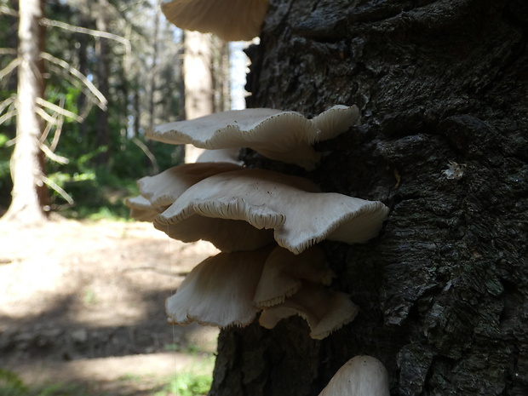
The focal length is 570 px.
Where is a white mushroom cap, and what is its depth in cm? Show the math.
Pixel: (268, 213)
Endpoints: (159, 215), (386, 215)
Apparent size = 386 − 159 = 227 px
Actual size ≈ 10.1 cm
Distance from the camera = focal length × actual size / apparent size = 570 × 10.1 / 227 = 25.4 cm
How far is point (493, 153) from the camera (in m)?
0.25
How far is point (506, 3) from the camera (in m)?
0.25
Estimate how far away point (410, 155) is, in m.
0.27
